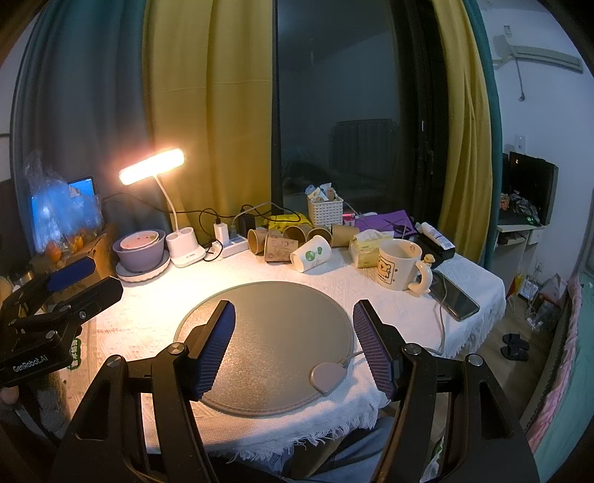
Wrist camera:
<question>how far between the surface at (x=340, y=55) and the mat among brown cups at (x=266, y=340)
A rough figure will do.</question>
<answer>About 112 cm.</answer>
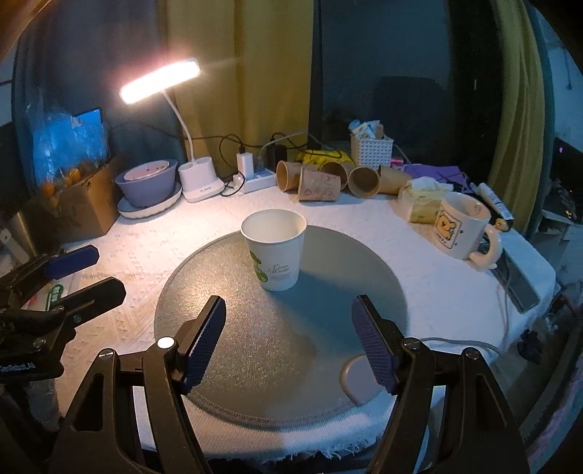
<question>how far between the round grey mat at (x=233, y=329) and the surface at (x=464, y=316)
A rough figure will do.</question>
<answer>About 29 cm.</answer>
